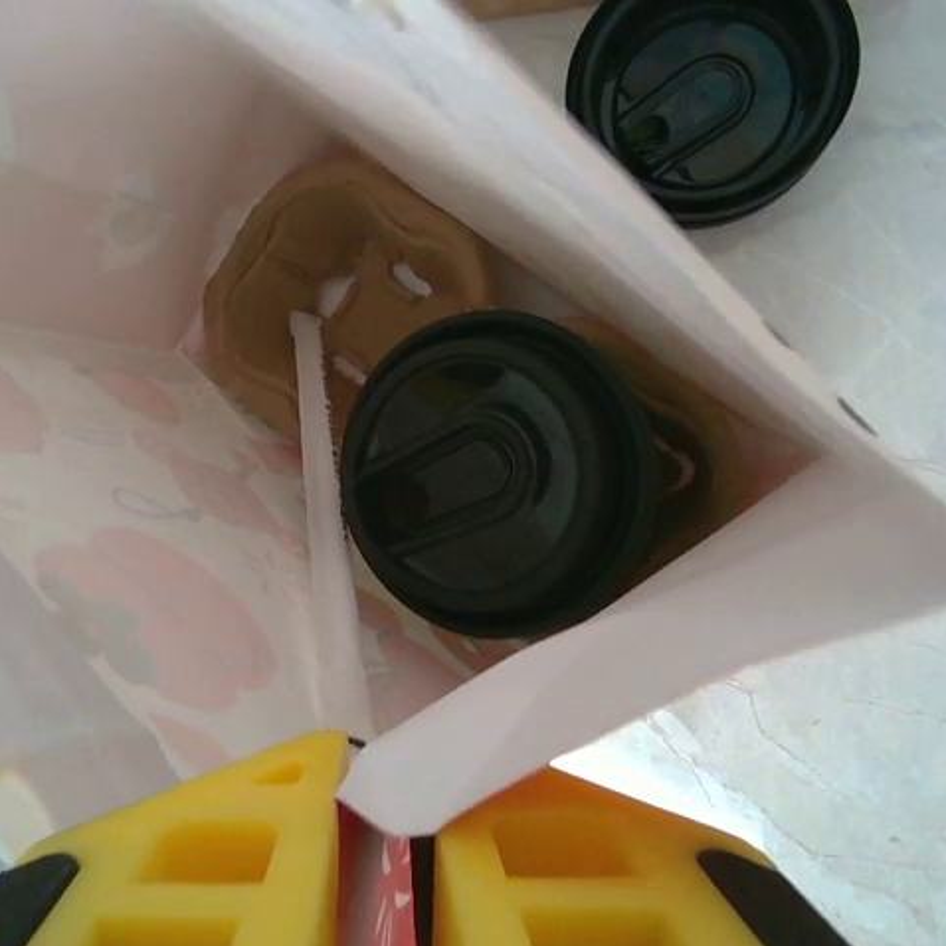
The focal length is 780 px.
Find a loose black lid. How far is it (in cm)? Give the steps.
Location: (713, 90)
Endpoints: (572, 114), (844, 114)
Span in pixels = 844 - 572 = 272 px
Real span: about 8.6 cm
Distance = focal length * real span / span in pixels = 780 * 8.6 / 272 = 24.7 cm
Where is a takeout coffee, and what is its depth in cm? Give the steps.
Location: (497, 497)
Endpoints: (379, 578), (619, 375)
Span in pixels = sqrt((619 - 379)^2 + (578 - 375)^2) = 314 px
Real span: about 8.4 cm
Distance = focal length * real span / span in pixels = 780 * 8.4 / 314 = 20.9 cm
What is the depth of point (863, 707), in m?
0.277
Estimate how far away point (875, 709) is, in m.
0.276
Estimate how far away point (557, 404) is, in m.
0.199
